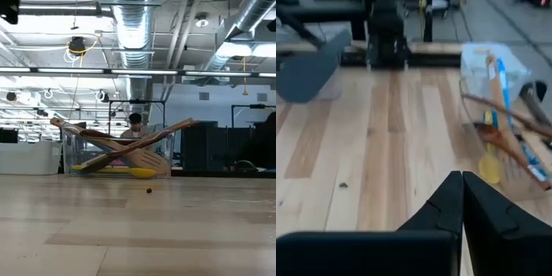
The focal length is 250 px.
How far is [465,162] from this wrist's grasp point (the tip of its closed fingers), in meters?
0.390

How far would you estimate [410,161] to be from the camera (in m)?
0.488

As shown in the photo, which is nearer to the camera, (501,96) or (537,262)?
(537,262)

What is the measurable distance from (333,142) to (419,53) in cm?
44.2

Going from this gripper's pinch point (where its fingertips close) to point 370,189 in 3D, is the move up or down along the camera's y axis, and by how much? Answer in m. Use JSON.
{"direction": "down", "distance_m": 0.070}

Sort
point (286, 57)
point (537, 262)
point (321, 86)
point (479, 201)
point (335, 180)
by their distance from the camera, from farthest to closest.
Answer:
1. point (286, 57)
2. point (321, 86)
3. point (335, 180)
4. point (479, 201)
5. point (537, 262)

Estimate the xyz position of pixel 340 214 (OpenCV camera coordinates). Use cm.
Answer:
(-11.4, 12.0, 40.4)

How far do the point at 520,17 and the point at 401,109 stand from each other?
4.267m

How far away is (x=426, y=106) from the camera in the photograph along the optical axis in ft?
2.033

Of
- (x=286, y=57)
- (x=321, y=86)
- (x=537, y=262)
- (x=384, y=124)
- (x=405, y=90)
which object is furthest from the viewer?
(x=286, y=57)

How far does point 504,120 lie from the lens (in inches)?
18.15

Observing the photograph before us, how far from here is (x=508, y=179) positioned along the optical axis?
1.390 feet

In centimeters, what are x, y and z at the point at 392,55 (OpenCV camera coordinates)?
(-6.0, -24.0, 73.8)

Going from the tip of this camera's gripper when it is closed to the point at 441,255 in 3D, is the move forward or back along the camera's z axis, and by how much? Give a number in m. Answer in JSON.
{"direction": "back", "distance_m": 0.073}

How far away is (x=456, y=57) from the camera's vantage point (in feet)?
2.617

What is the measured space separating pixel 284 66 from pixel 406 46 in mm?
351

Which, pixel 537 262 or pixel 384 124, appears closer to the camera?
pixel 537 262

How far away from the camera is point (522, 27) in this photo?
361.2 centimetres

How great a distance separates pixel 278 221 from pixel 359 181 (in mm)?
131

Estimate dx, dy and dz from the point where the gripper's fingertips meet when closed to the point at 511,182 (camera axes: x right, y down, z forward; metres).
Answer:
(0.149, 0.060, 0.315)

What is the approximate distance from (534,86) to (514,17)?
13.217 feet

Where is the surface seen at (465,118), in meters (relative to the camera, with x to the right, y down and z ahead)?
(0.122, -0.047, 0.589)

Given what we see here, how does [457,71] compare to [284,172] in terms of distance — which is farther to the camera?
[457,71]

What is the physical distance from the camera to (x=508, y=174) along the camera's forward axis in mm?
421

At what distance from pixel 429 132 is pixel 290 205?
29.4cm

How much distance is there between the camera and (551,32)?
352.5 cm

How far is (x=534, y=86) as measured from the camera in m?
0.635
